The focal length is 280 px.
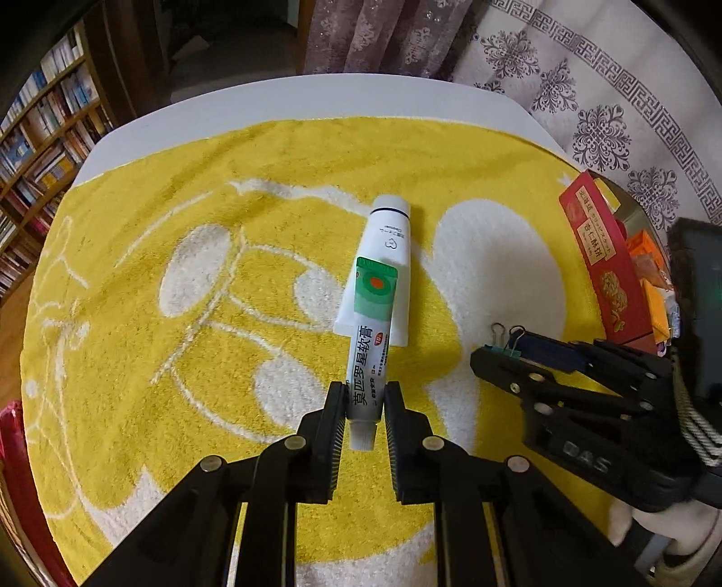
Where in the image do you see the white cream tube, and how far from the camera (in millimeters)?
[381, 267], 143 millimeters

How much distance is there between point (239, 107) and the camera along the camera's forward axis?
0.807 feet

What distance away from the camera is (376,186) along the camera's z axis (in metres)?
0.212

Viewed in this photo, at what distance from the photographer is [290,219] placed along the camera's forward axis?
190 millimetres

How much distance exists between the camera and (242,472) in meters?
0.069

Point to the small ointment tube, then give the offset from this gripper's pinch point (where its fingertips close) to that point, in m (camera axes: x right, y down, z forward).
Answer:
(369, 342), offset (0.002, -0.023, -0.003)

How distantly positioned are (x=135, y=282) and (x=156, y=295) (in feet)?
0.088

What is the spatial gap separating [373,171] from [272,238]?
10.8cm

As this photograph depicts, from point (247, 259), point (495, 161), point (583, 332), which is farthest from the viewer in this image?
point (495, 161)

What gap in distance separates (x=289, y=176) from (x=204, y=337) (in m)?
0.143

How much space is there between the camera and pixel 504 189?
0.794 ft

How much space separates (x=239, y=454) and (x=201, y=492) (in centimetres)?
9.2

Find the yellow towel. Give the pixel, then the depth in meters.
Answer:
(180, 361), 0.145 meters

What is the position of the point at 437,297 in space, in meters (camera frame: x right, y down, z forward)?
(0.049, -0.014, 0.187)

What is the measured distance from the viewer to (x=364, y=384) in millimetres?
120

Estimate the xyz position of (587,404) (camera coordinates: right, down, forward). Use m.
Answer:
(0.095, 0.037, 0.087)

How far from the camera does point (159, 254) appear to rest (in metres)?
0.164

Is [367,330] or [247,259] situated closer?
[367,330]

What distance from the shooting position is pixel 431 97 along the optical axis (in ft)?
0.998
